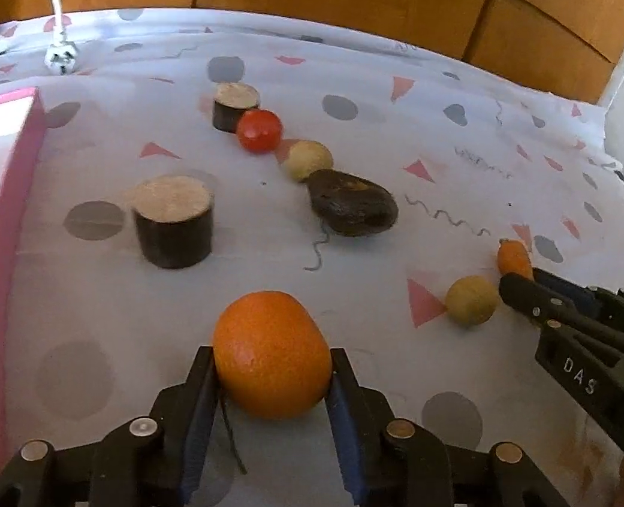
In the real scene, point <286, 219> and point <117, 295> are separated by 9.3 cm, point to point.
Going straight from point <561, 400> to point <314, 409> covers 14.1 cm.
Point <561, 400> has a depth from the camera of 15.5 cm.
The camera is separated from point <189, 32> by 34.5 cm.
